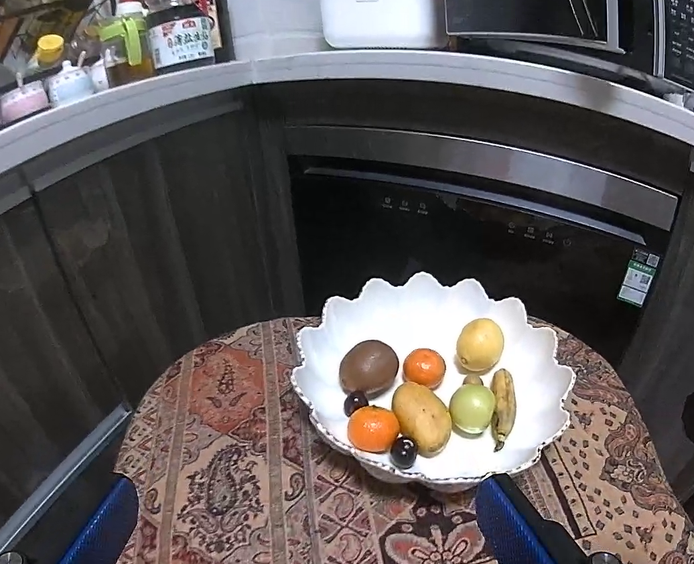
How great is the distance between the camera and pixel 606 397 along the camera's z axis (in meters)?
0.415

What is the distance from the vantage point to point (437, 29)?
670 mm

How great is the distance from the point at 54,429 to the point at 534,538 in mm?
522

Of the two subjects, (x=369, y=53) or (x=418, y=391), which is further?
(x=369, y=53)

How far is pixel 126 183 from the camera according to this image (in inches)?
17.34

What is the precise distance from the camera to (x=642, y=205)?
43.5 cm

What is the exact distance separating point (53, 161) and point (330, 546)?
46.4 centimetres

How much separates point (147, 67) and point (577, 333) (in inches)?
31.25

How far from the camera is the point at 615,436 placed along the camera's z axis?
36.4 centimetres

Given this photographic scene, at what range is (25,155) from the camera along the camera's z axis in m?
0.296

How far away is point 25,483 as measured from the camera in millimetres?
342

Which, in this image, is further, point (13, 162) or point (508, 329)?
point (508, 329)

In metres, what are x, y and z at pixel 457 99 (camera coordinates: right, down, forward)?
(0.148, -0.245, 0.494)

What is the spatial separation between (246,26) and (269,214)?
416 millimetres

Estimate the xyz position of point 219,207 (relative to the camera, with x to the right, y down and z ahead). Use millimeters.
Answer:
(-192, -120, 608)

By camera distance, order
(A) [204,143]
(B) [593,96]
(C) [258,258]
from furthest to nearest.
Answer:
(C) [258,258] → (A) [204,143] → (B) [593,96]

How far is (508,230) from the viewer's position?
554 millimetres
